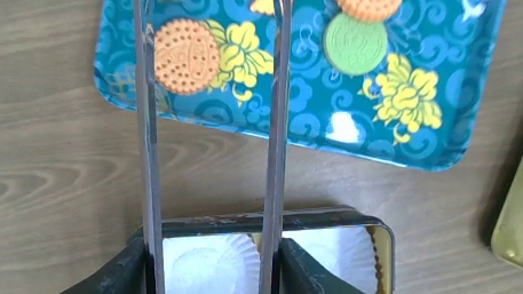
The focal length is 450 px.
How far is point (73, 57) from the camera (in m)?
0.306
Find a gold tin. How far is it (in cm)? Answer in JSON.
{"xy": [306, 221], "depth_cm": 28.4}
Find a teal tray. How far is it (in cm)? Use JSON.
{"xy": [420, 141], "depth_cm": 32.6}
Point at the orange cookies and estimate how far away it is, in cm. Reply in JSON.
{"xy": [185, 56], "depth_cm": 29.5}
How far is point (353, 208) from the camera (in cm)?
33.1
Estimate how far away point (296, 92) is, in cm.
31.5
